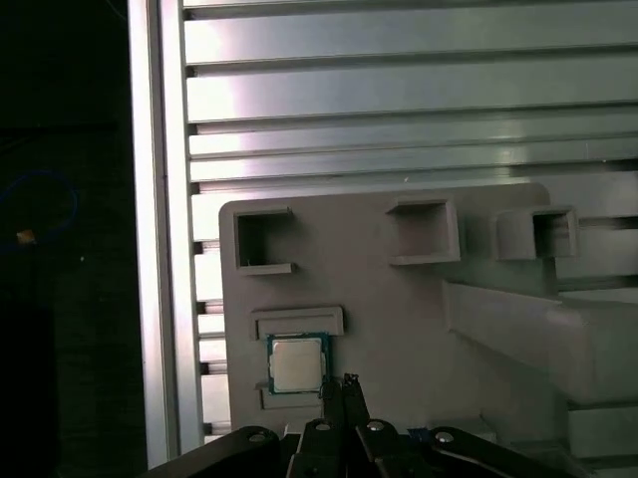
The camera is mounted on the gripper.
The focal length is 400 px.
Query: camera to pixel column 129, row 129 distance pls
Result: Approximately 110.9 centimeters.
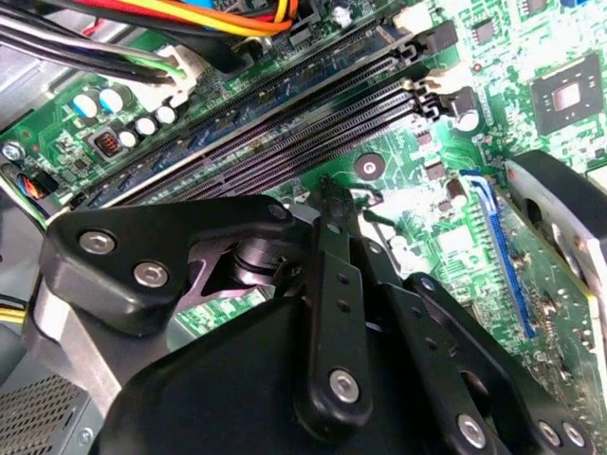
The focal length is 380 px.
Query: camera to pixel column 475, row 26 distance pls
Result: Approximately 11.9 centimeters.
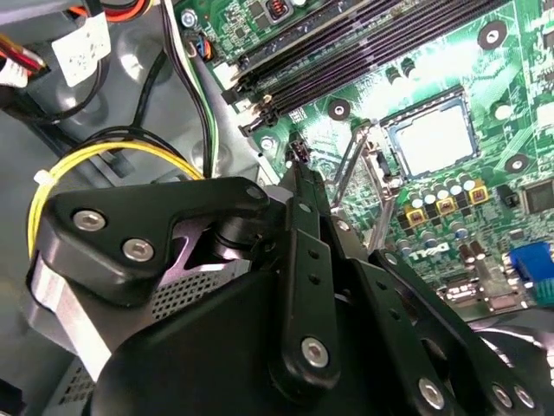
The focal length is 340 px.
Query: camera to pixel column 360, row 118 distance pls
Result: Approximately 18.4 centimeters.
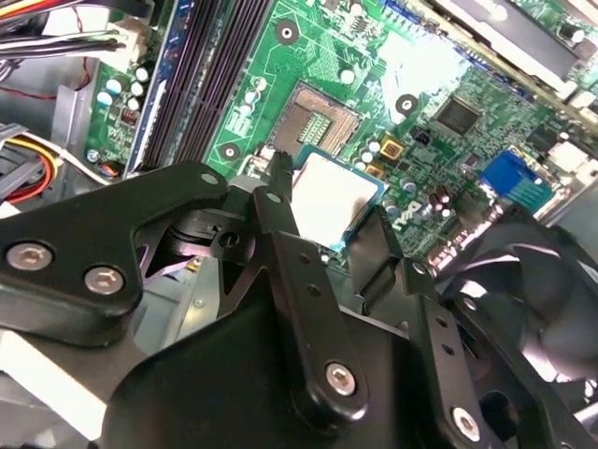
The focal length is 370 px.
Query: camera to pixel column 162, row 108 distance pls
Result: Approximately 20.2 centimeters.
